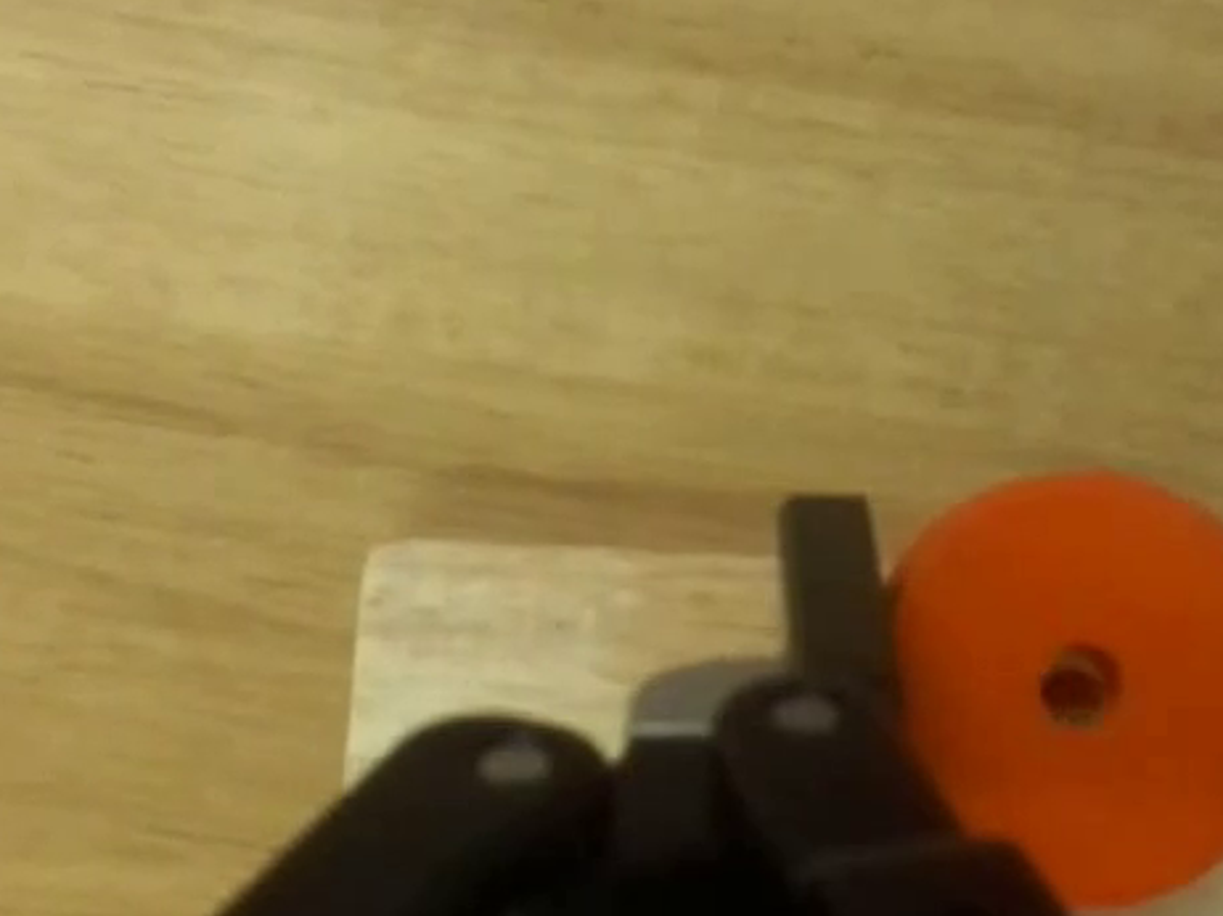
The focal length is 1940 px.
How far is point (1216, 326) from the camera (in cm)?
21.1
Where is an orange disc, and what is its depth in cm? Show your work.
Position in the image: (1094, 631)
Edge pixels: (1070, 473), (1124, 904)
Apparent span = √((1124 − 1070)² + (904 − 473)²) = 434 px
Physical span ≈ 3.7 cm
Distance = focal length × physical span ÷ apparent span = 1940 × 3.7 ÷ 434 = 16.5 cm
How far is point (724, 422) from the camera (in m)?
0.21
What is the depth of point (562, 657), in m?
0.19
